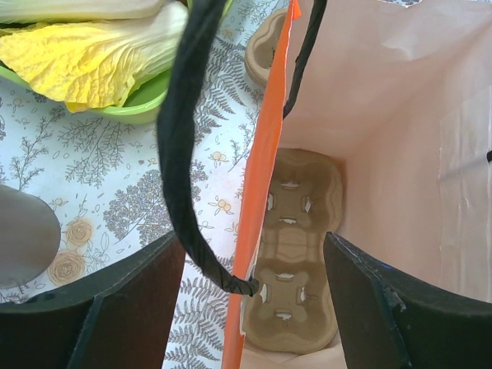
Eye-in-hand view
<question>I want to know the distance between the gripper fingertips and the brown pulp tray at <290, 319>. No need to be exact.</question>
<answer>approximately 0.23 m</answer>
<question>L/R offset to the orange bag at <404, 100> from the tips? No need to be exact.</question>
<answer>right: 0.10 m</answer>
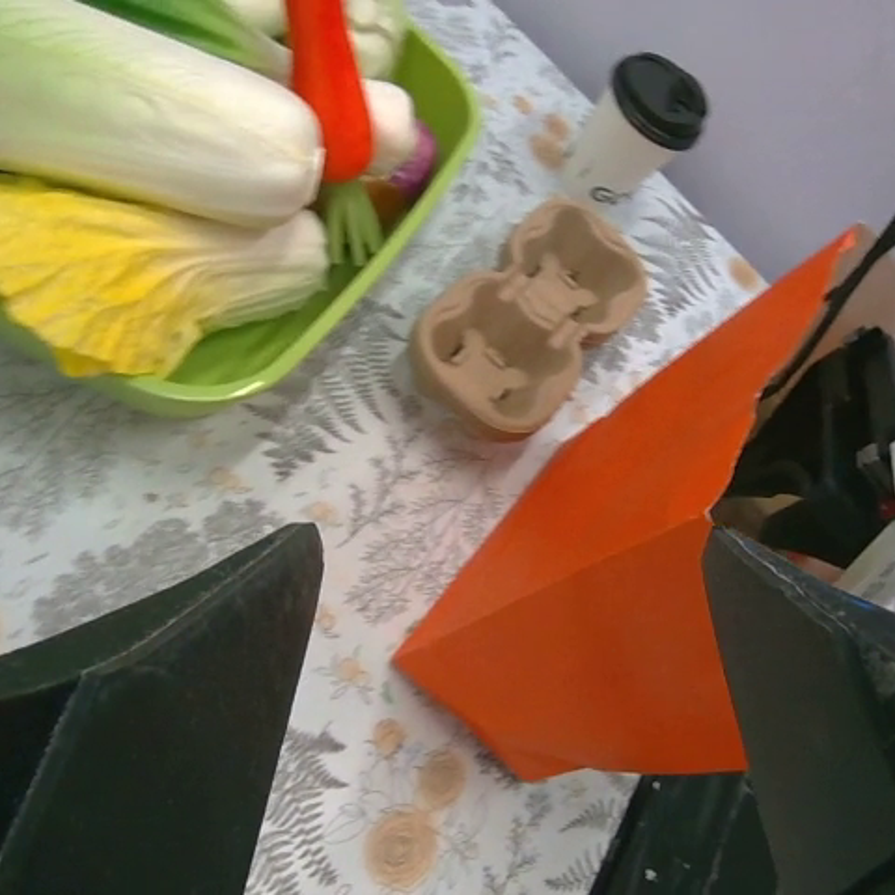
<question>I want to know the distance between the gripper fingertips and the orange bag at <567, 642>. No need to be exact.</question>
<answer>approximately 0.16 m</answer>
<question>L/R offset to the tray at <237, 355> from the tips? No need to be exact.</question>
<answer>left: 0.17 m</answer>
